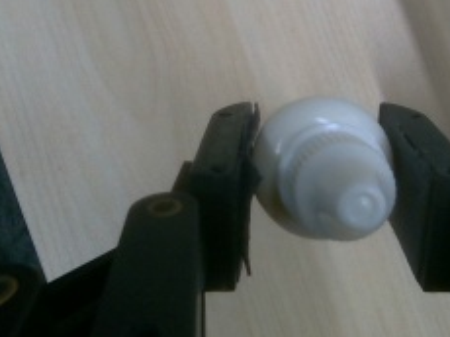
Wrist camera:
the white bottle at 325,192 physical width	2.7 centimeters.
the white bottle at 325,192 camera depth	7.5 centimeters.
